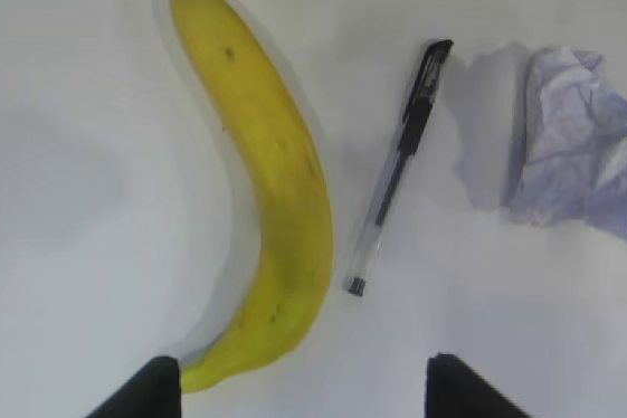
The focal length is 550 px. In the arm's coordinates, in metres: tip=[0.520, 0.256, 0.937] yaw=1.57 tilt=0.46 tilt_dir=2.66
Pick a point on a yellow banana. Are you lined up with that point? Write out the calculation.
Yellow banana: pixel (263, 120)
Spot straight below the gripper: (230, 328)
Offset right in the picture ≈ 0.012 m
Offset up in the picture ≈ 0.097 m
Picture right, in the arm's axes = (cos(yaw), sin(yaw)) = (cos(1.57), sin(1.57)) = (0.001, 1.000)
Picture up, in the arm's axes = (-sin(yaw), cos(yaw)) = (-1.000, 0.001)
Move = offset right × picture right + offset up × picture up = 0.012 × (0.001, 1.000) + 0.097 × (-1.000, 0.001) = (-0.097, 0.012) m
Target = tip + move = (0.520, 0.256) + (-0.097, 0.012) = (0.423, 0.268) m
Length of the move = √((-0.097)² + 0.012²) = 0.098 m
Lined up (within 0.02 m)? 0.098 ≥ 0.02, so no
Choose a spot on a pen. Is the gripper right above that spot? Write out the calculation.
Pen: pixel (419, 106)
Spot straight below the gripper: (230, 328)
Offset right in the picture ≈ 0.104 m
Offset up in the picture ≈ 0.119 m
Picture right, in the arm's axes = (cos(yaw), sin(yaw)) = (cos(1.57), sin(1.57)) = (0.001, 1.000)
Picture up, in the arm's axes = (-sin(yaw), cos(yaw)) = (-1.000, 0.001)
Move = offset right × picture right + offset up × picture up = 0.104 × (0.001, 1.000) + 0.119 × (-1.000, 0.001) = (-0.119, 0.104) m
Target = tip + move = (0.520, 0.256) + (-0.119, 0.104) = (0.401, 0.360) m
Length of the move = √((-0.119)² + 0.104²) = 0.158 m
Lined up (within 0.02 m)? 0.158 ≥ 0.02, so no
